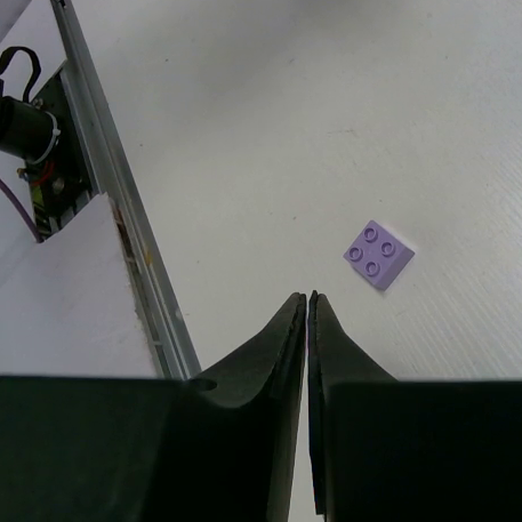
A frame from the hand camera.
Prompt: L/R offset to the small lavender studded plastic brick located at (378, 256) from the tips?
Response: right 3.8 centimetres

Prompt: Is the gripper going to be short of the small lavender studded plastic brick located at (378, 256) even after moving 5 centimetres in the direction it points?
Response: yes

